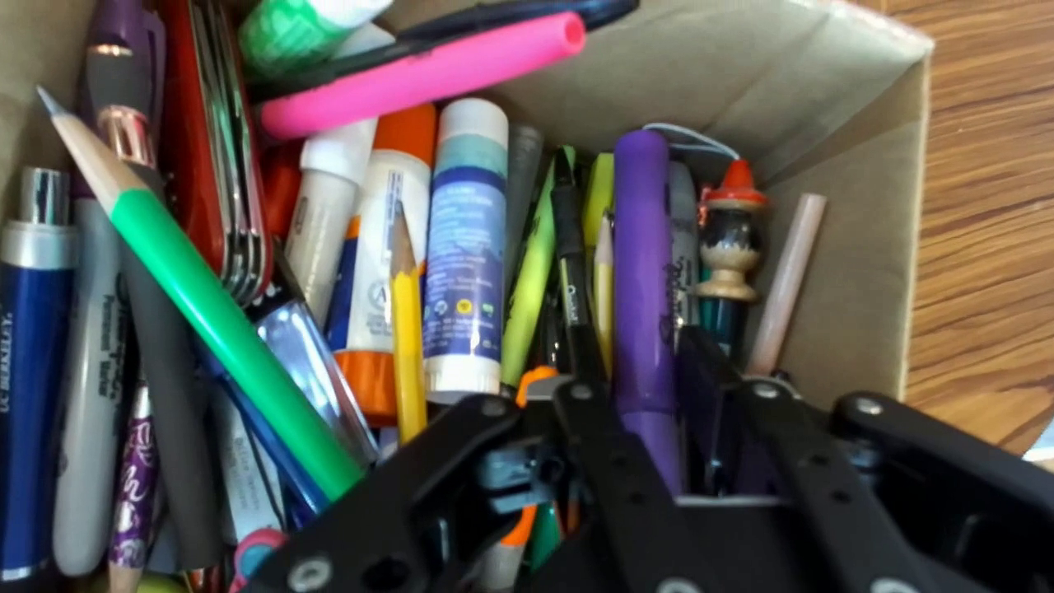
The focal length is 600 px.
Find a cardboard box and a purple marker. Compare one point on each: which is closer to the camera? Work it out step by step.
Cardboard box: pixel (860, 272), depth ≈ 15.6 cm
Purple marker: pixel (642, 272), depth ≈ 17.9 cm
Comparison: 15.6 < 17.9
Closer: cardboard box
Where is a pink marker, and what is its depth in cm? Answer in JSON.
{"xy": [427, 73], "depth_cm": 13.1}
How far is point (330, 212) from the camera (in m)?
0.166
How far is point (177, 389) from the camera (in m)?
0.141
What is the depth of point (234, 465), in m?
0.154
